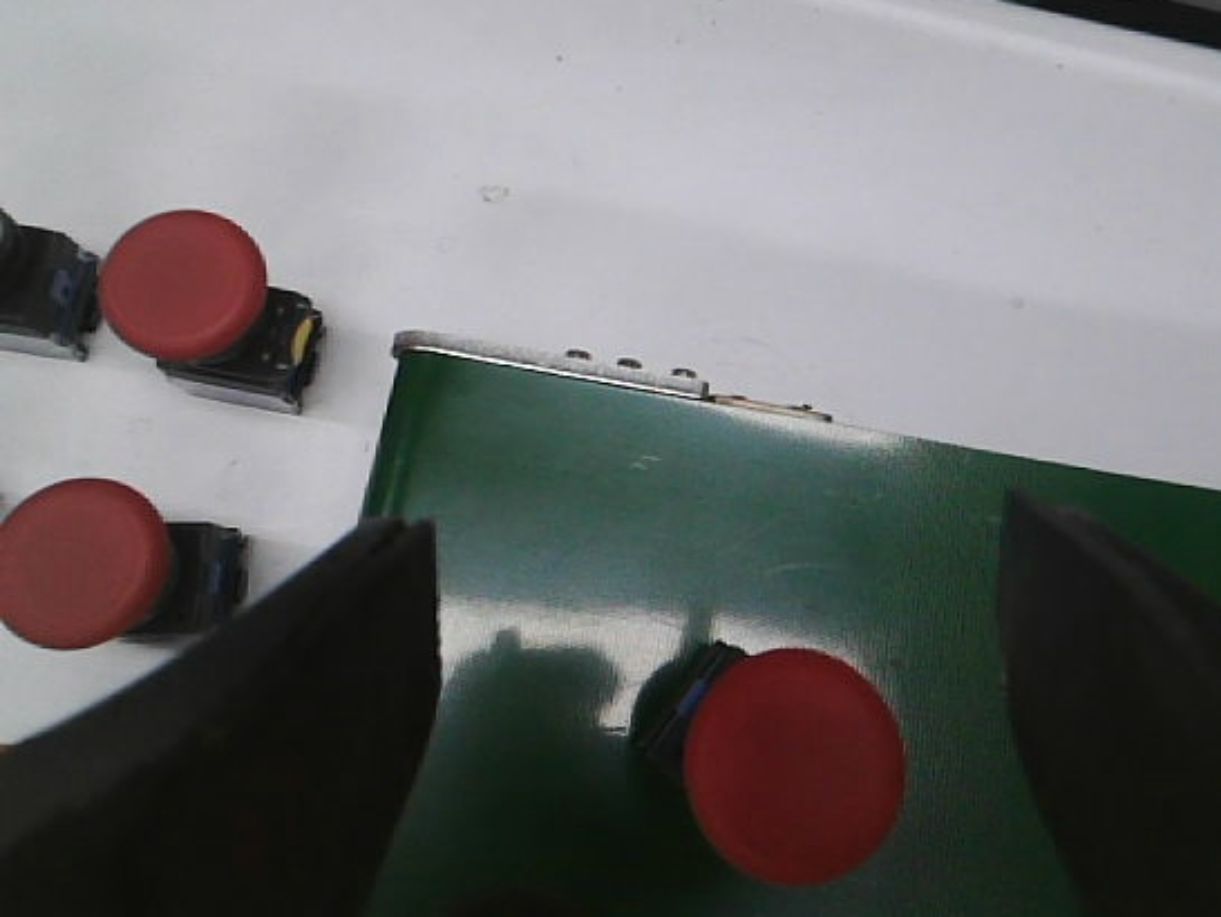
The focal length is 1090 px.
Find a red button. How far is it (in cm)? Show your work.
Position in the image: (790, 761)
Endpoints: (696, 821), (871, 682)
Size in pixels = √((871 − 696)² + (821 − 682)²) = 223 px
Real size ≈ 3.5 cm
Distance from the camera = focal length × real size ÷ size in pixels = 1090 × 3.5 ÷ 223 = 17.1 cm
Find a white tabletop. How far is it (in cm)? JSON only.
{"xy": [786, 135], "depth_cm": 38.1}
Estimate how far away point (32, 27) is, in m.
0.357
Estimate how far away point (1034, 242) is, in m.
0.380
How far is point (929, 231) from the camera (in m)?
0.376
